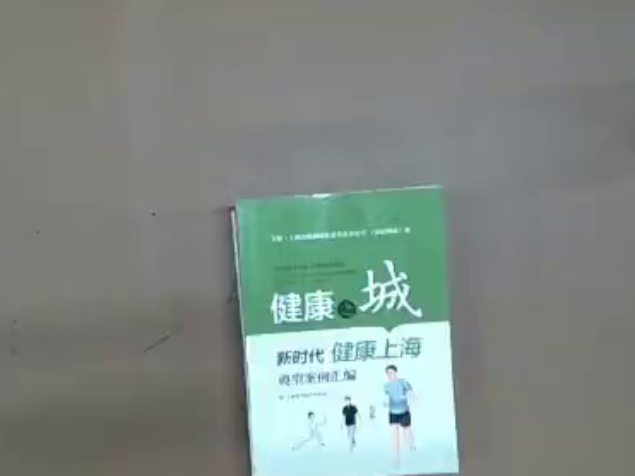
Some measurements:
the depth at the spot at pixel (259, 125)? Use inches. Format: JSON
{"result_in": 23.2}
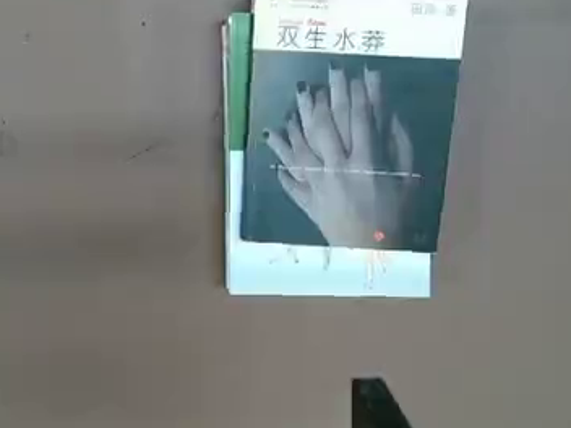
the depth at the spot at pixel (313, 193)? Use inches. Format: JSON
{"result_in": 20.9}
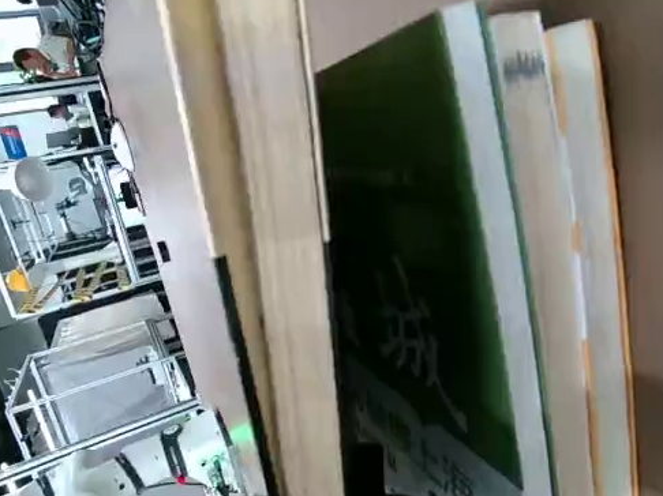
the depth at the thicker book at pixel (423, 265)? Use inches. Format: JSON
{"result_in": 5.6}
